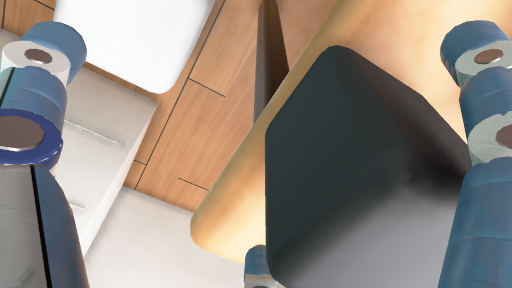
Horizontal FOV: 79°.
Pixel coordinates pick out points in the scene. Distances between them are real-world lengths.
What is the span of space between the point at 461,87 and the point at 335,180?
4.8 cm

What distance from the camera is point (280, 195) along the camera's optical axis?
0.377 feet

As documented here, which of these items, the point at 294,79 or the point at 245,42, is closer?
the point at 294,79

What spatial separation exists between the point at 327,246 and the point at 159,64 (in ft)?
2.036

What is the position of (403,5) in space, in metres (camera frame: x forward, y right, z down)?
(0.139, 0.065, -0.061)

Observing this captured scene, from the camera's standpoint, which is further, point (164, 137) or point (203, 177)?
point (203, 177)

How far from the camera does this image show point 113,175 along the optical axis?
726mm

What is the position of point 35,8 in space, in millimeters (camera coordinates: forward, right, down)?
(864, -610, -375)

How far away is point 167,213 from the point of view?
1.259 meters

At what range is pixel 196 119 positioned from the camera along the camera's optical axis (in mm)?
1062

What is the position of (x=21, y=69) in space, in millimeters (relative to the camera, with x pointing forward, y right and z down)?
(83, -62, -20)

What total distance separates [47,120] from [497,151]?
3.94 inches

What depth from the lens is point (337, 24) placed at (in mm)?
152

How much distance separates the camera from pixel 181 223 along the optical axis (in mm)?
1259

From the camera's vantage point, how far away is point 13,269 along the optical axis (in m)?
0.049

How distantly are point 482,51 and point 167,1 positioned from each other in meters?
0.577

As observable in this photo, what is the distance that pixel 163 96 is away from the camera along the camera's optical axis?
1.014 m

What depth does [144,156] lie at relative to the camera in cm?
115.9

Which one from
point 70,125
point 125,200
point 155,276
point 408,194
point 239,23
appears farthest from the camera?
point 125,200

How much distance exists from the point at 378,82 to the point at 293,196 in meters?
0.053

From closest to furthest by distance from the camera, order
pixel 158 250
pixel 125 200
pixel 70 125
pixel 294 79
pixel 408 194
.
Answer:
1. pixel 408 194
2. pixel 294 79
3. pixel 70 125
4. pixel 158 250
5. pixel 125 200

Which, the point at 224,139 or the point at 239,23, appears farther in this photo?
the point at 224,139

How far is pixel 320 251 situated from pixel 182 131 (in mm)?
1042
